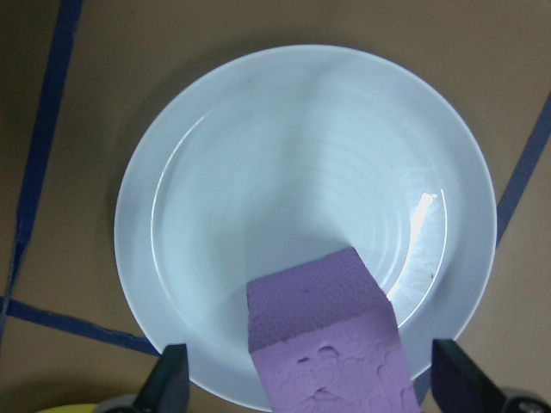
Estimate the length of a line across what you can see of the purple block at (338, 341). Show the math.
Physical size ≈ 6.2 cm
Edge pixels: (255, 364), (396, 327)
Size in pixels = sqrt((396 - 255)^2 + (364 - 327)^2) = 146 px
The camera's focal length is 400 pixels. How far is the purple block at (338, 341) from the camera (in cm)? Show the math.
Depth = focal length * physical size / size in pixels = 400 * 6.2 / 146 = 17.0 cm
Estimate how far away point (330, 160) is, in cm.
21.7
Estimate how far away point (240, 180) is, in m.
0.22
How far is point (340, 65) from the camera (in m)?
0.20
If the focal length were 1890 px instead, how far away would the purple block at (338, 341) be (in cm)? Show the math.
Depth = focal length * physical size / size in pixels = 1890 * 6.2 / 146 = 80.3 cm
